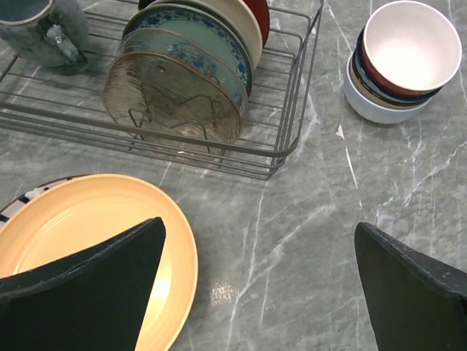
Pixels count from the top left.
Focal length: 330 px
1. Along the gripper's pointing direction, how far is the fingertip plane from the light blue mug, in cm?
around 29.1 cm
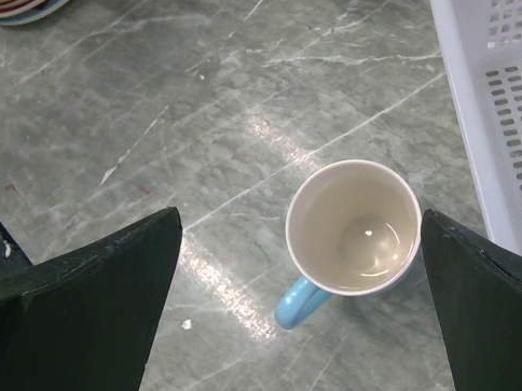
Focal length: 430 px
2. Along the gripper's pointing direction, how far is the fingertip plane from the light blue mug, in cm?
around 10.4 cm
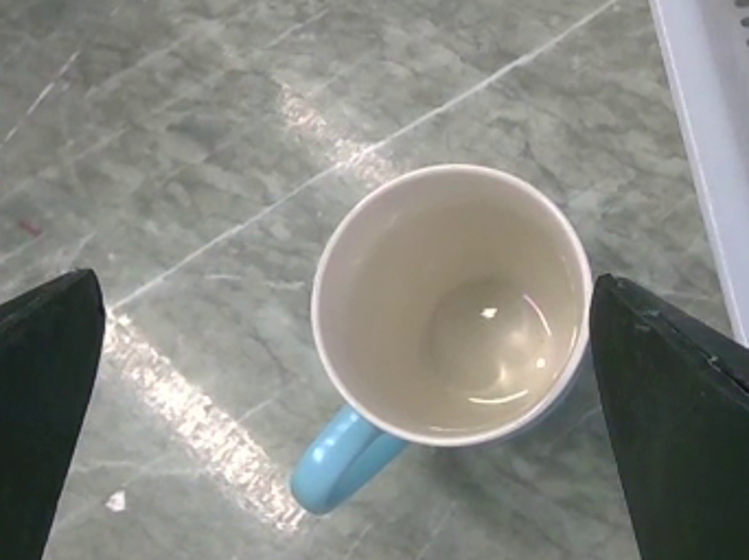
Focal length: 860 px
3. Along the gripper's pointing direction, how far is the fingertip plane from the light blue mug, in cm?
around 10.2 cm
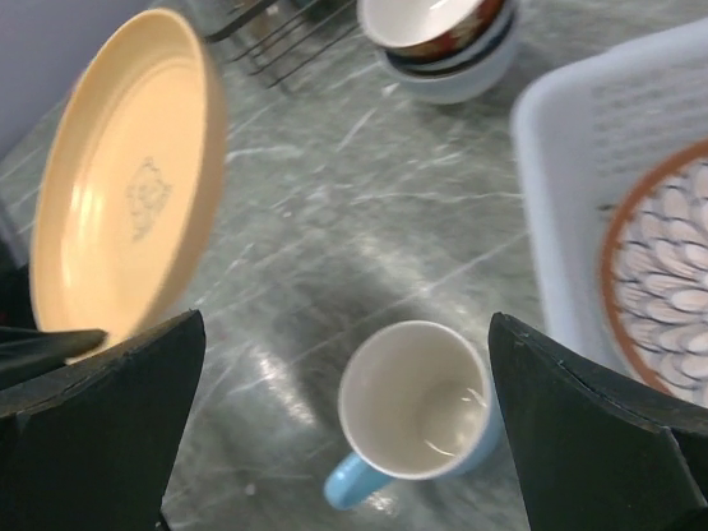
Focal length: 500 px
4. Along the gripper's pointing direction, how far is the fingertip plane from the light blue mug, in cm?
around 6.4 cm
